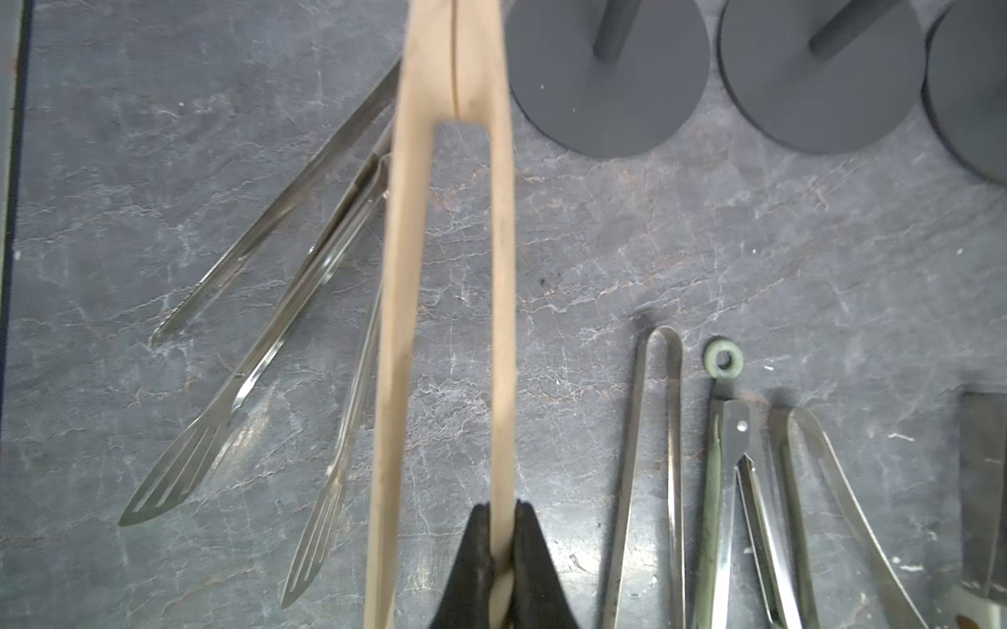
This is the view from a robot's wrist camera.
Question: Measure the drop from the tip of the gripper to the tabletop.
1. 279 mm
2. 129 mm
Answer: 2. 129 mm

